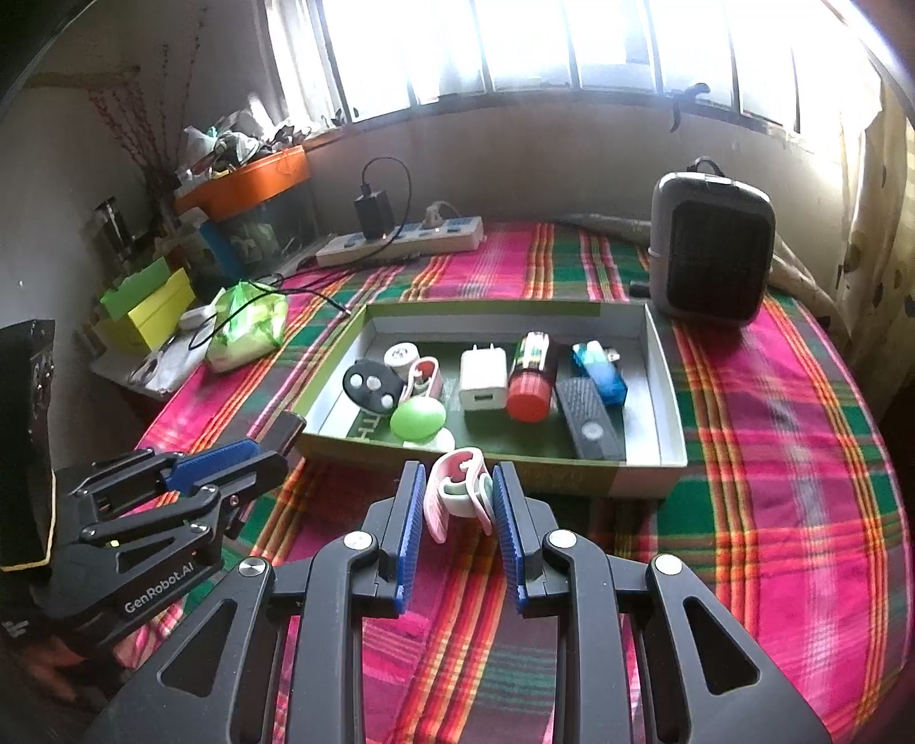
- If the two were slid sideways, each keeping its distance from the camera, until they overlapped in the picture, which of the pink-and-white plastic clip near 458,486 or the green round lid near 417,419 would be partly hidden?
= the green round lid
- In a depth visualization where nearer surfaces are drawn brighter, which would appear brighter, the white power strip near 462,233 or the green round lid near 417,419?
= the green round lid
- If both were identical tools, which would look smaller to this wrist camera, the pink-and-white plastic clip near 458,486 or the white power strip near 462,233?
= the white power strip
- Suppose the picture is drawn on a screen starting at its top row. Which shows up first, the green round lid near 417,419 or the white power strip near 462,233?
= the white power strip
